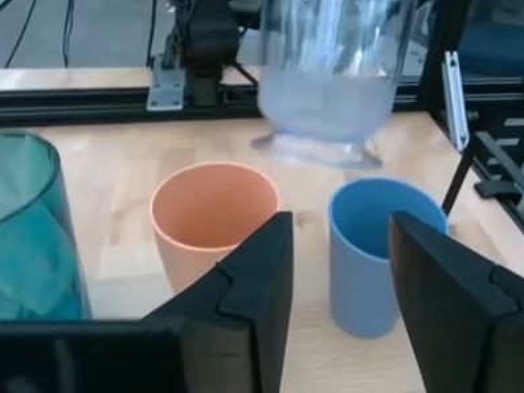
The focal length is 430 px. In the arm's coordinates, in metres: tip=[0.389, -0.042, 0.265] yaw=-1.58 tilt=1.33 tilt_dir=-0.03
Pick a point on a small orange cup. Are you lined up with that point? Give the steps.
Small orange cup: pixel (213, 220)
Spot straight below the gripper: below the image
Gap right in the image ≈ -0.065 m
Gap up in the image ≈ 0.146 m
Image right, in the arm's axes = (cos(yaw), sin(yaw)) = (cos(-1.58), sin(-1.58)) = (-0.009, -1.000)
Image up, in the arm's axes = (-sin(yaw), cos(yaw)) = (1.000, -0.009)
Move = gap right * image right + gap up * image up = -0.065 * (-0.009, -1.000) + 0.146 * (1.000, -0.009) = (0.147, 0.064) m
New position = tip + move = (0.389, -0.042) + (0.147, 0.064) = (0.536, 0.022) m
Distance to move = sqrt(0.147^2 + 0.064^2) = 0.160 m
Lined up (within 0.02 m)? 0.160 >= 0.02, so no
